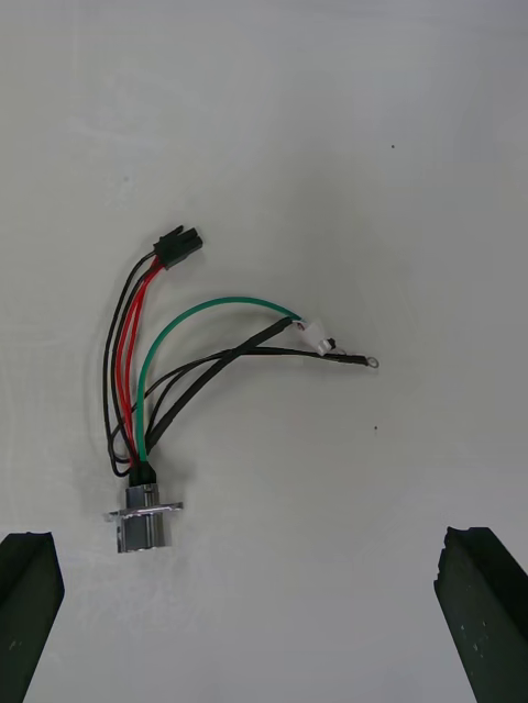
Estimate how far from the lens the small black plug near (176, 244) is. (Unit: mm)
~231 mm

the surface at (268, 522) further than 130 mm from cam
yes

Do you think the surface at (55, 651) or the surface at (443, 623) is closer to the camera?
the surface at (55, 651)

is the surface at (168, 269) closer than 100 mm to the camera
no

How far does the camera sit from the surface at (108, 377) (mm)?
~229 mm

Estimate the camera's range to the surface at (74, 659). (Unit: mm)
~219 mm

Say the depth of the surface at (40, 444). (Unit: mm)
~223 mm

